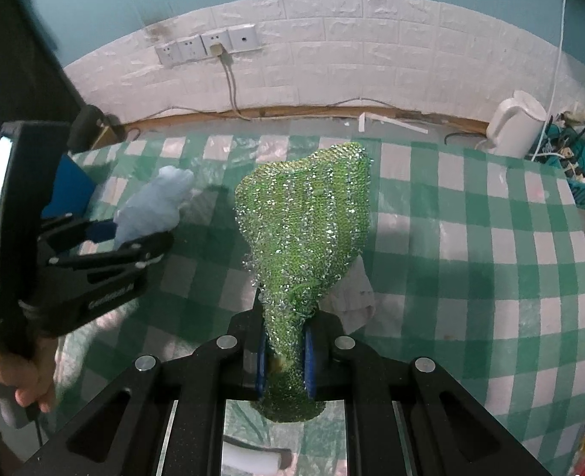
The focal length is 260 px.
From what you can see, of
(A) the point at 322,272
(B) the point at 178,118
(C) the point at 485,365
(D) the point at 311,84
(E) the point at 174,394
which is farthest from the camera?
(B) the point at 178,118

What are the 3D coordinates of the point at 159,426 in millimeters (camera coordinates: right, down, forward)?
(-35, 51, 51)

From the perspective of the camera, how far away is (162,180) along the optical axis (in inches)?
7.69

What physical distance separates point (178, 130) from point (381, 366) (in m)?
1.027

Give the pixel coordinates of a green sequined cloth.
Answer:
[308,223]

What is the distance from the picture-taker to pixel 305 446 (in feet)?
0.509

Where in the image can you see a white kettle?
(516,124)

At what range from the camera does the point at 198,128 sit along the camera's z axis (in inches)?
33.87

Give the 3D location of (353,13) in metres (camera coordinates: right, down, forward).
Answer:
(0.159, -0.554, 0.468)

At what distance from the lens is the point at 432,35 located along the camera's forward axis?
465 mm

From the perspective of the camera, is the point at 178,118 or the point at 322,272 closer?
the point at 322,272

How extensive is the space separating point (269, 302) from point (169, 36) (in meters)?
0.852

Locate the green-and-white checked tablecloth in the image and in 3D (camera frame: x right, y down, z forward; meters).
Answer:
[488,257], at (0.182, 0.020, 0.195)

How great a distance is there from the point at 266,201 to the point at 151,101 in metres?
1.010

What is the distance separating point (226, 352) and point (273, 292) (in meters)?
0.027

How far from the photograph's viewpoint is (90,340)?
189 mm

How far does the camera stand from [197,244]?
233 mm

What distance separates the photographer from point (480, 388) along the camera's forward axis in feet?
0.500

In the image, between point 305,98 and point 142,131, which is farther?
point 142,131

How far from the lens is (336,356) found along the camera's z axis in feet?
0.241
